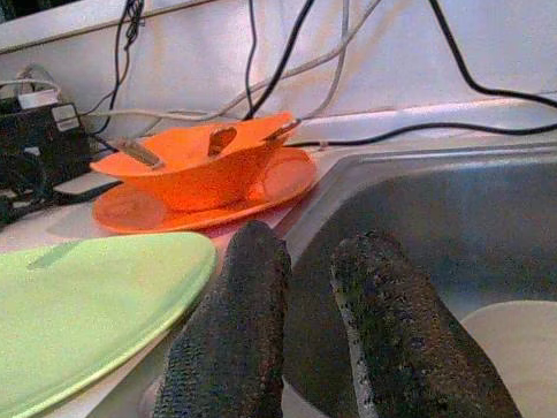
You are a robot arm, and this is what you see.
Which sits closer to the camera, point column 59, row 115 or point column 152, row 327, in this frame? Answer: Point column 152, row 327
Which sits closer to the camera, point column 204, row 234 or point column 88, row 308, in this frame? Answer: Point column 88, row 308
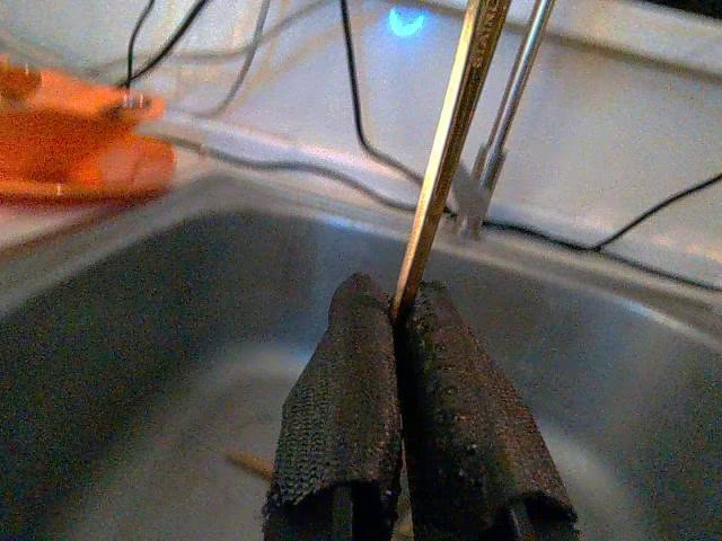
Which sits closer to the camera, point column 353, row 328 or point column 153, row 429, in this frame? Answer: Point column 353, row 328
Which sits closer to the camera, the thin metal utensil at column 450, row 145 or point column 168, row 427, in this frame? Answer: The thin metal utensil at column 450, row 145
